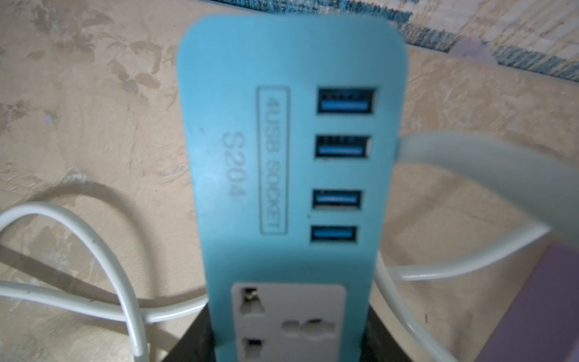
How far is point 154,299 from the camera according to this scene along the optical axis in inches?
5.04

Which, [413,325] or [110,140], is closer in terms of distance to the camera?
[413,325]

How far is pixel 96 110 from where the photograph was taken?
14.5 centimetres

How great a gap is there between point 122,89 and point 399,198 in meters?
0.205

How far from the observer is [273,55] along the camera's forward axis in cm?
4.8

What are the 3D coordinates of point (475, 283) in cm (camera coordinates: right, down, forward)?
(11.5, 5.9, 12.3)

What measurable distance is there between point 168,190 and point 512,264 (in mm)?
221

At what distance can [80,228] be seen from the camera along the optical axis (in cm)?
11.6

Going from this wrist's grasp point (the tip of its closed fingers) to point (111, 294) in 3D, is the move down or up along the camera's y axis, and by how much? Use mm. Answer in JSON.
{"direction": "down", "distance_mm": 18}

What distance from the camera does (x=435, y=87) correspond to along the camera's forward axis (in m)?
0.140

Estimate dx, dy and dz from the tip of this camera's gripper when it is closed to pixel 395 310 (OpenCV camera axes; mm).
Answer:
(58, 15, 15)

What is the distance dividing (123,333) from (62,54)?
190mm

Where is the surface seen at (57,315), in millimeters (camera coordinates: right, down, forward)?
(-144, 80, 128)

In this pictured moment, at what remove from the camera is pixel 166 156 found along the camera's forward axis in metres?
0.139

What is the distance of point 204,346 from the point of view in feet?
0.229

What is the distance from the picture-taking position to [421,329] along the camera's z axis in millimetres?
109

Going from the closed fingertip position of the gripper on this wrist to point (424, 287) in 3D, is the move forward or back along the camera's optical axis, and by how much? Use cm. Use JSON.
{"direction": "forward", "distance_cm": 2.9}

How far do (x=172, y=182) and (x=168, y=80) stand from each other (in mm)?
69

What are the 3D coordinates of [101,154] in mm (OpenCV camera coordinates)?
(-128, -16, 141)

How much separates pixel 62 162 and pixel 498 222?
29.1cm

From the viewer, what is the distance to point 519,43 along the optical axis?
14.3 centimetres

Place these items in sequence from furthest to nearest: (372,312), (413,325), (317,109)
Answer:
(413,325) > (372,312) > (317,109)

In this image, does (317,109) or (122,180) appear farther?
(122,180)

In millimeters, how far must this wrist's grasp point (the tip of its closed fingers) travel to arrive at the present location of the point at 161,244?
90

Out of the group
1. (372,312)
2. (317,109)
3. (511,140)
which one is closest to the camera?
(317,109)

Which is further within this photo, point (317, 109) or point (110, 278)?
point (110, 278)

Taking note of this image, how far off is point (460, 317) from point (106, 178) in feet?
0.788
